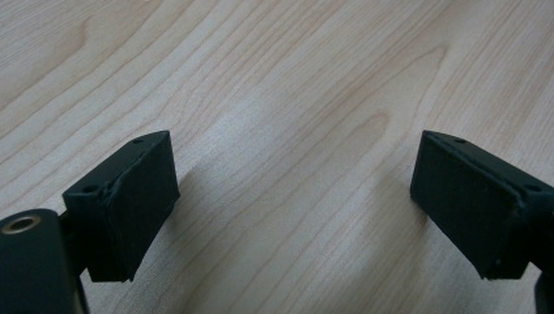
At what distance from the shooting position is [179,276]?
0.091 m

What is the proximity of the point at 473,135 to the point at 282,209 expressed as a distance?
8.1 cm

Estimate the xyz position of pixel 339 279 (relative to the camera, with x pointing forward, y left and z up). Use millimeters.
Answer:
(91, -20, -39)

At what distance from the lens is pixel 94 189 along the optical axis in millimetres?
61

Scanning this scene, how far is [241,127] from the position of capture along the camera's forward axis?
111 millimetres

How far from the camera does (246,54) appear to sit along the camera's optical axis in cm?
12.5

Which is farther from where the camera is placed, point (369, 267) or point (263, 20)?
point (263, 20)

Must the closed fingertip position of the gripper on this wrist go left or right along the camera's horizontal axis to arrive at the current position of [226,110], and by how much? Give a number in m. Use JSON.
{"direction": "left", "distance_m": 0.025}

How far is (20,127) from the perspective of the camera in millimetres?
110

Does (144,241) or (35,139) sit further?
(35,139)

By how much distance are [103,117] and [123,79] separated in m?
0.019

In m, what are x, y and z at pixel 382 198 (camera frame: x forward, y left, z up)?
(0.101, -0.037, -0.015)

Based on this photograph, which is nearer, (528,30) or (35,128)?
(35,128)

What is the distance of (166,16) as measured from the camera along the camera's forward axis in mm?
132

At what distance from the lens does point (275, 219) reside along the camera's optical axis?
3.86 inches

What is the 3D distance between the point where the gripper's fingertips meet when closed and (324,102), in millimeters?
24

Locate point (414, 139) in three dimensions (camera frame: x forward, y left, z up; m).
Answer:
(0.110, -0.054, 0.007)

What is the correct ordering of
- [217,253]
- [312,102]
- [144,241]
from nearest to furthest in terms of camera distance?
[144,241]
[217,253]
[312,102]

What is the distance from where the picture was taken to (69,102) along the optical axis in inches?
4.50

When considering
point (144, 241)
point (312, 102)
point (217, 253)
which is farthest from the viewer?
point (312, 102)

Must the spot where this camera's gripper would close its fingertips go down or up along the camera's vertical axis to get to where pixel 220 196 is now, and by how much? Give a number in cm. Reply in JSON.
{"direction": "down", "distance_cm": 1.9}

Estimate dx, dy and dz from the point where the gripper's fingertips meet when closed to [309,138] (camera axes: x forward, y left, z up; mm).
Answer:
(2, -8, 3)

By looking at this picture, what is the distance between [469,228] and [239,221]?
0.067 metres

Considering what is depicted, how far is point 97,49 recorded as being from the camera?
0.125 metres

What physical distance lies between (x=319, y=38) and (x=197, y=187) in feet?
0.278

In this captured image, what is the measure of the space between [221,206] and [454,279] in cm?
8.1

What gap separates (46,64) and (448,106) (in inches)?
6.74
